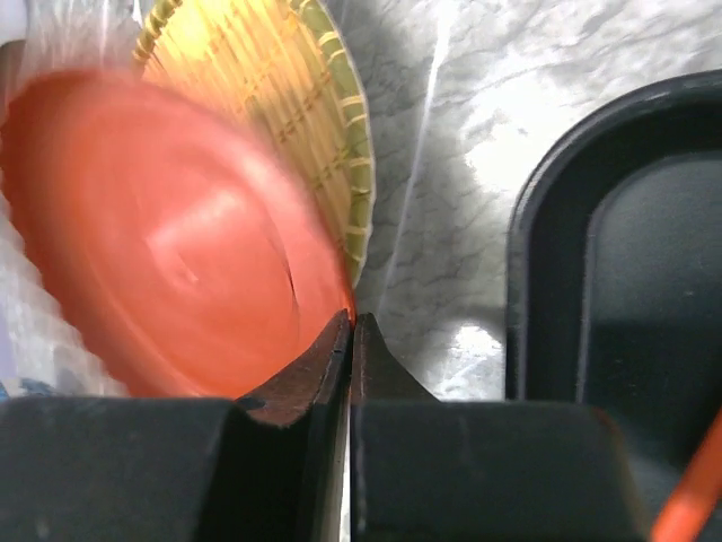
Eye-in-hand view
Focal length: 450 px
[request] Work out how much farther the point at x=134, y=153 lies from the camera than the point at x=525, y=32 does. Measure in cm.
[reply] About 3.6cm.
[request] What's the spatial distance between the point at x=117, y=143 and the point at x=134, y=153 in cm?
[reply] Around 0.7cm, point to point.
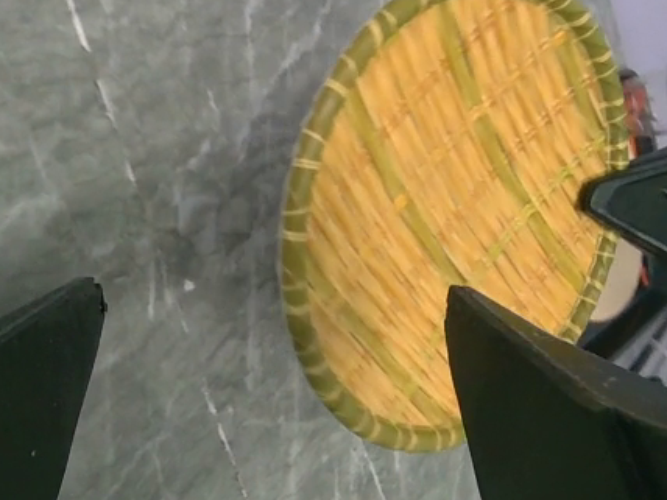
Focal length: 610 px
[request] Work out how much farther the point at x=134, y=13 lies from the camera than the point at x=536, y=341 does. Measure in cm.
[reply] About 15.5cm.
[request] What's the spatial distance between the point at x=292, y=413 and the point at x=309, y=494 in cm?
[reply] Around 4.3cm, point to point.
